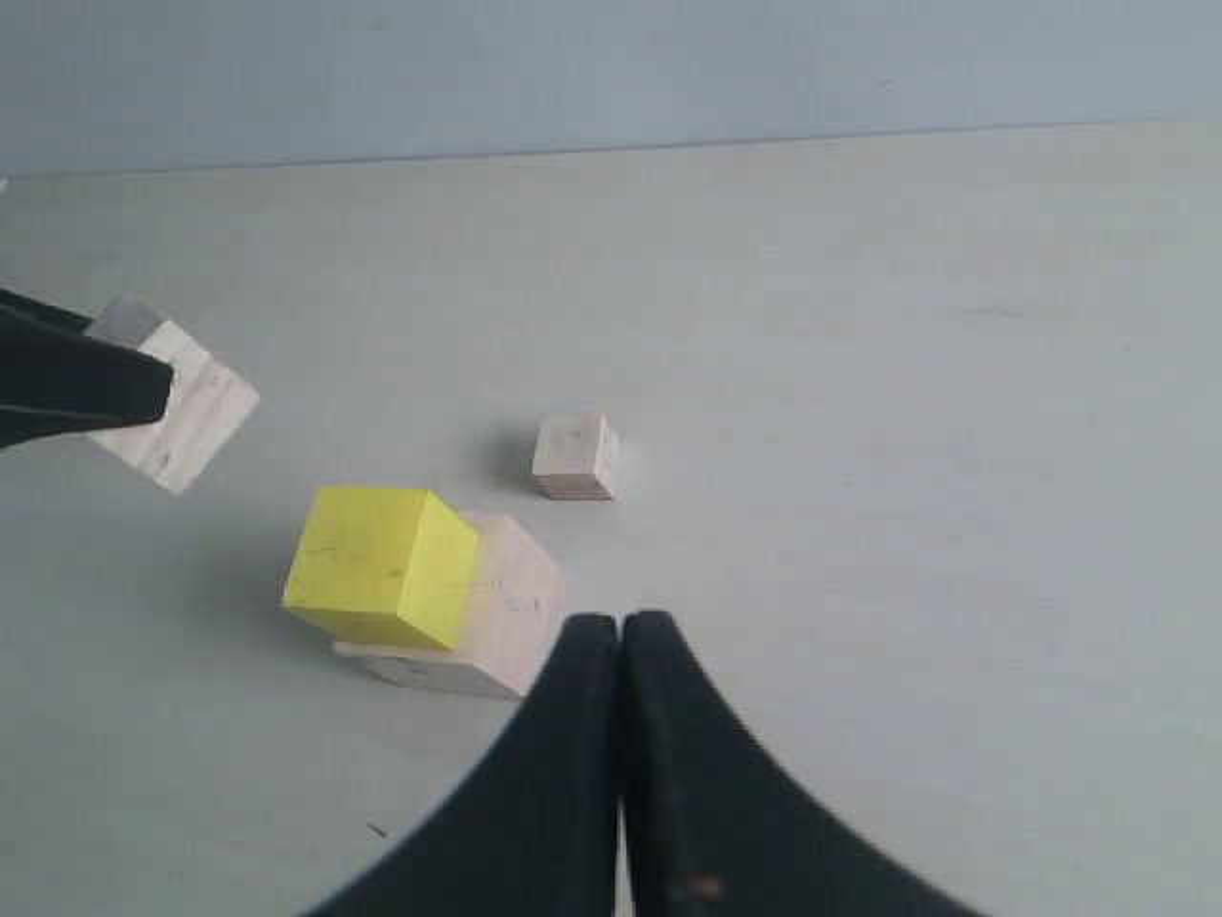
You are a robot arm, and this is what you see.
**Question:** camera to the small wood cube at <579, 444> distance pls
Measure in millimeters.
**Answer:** 541 millimeters

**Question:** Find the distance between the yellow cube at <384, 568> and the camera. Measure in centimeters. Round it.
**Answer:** 42 centimeters

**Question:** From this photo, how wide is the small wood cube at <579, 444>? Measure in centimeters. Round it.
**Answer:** 5 centimeters

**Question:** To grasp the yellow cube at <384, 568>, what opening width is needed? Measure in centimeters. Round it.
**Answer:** 8 centimeters

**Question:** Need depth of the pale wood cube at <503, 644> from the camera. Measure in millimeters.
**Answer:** 482 millimeters

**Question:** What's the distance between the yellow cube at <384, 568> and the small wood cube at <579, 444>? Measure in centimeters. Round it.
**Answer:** 16 centimeters

